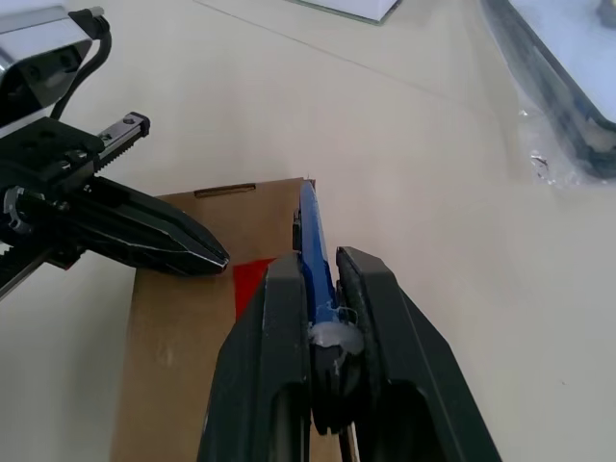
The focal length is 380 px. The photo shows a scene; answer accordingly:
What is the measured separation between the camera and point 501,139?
28.5cm

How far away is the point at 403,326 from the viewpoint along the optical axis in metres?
0.065

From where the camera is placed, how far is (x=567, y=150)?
10.50 inches

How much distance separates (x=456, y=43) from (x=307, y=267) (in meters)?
0.359

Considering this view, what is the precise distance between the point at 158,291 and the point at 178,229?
0.101 feet

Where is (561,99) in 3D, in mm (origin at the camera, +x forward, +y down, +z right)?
(287, -100, 198)

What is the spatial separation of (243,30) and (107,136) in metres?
0.279

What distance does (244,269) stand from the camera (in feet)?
0.581

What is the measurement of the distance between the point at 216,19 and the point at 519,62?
1.011ft

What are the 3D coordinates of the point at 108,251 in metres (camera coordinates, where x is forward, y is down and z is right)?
(0.171, 0.010, -0.088)

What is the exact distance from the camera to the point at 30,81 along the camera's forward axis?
14.0 cm

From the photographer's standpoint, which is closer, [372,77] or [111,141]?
[111,141]

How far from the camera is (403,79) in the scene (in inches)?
13.14

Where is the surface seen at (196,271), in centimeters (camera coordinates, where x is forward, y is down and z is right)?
(17.5, 1.9, -4.9)

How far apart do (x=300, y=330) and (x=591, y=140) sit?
0.977 feet

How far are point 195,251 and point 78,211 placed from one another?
5.2 centimetres

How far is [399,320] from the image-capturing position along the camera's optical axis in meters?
0.066

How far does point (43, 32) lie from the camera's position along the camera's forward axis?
0.137 m

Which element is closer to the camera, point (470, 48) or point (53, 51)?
point (53, 51)

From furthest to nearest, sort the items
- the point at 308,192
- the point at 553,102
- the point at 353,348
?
the point at 553,102, the point at 308,192, the point at 353,348

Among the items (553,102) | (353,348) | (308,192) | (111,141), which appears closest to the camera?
(353,348)

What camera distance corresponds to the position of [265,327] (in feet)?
0.209

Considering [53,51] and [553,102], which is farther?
[553,102]
